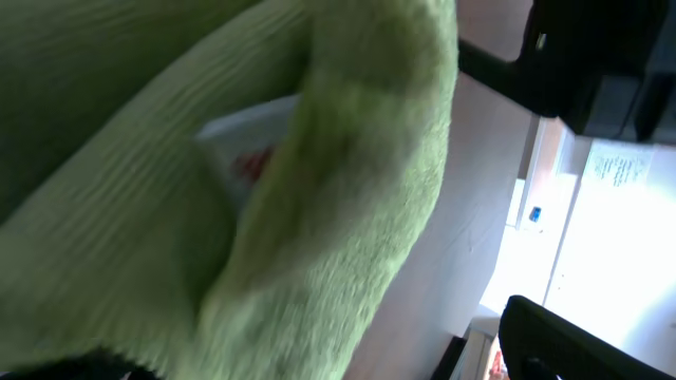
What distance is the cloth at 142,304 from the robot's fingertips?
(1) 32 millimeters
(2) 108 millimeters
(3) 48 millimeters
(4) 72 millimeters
(3)
